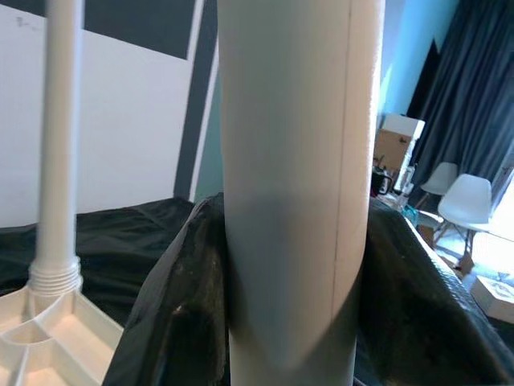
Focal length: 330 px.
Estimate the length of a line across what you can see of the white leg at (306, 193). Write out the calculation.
Physical size ≈ 2.9 cm
Endpoints: (225, 193), (368, 193)
Apparent size = 368 − 225 = 143 px
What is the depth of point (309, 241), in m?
0.061
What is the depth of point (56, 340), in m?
0.326
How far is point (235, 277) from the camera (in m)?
0.071
